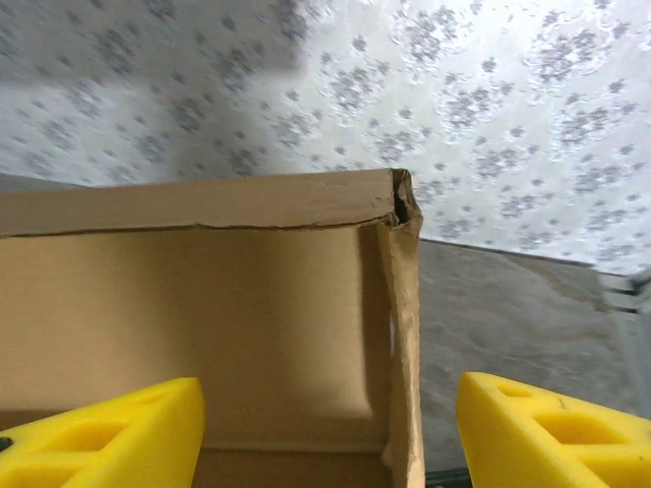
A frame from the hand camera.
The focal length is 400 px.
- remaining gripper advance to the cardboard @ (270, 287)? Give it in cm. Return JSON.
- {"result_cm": 7.6}
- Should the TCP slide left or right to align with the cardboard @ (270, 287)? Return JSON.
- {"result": "left"}
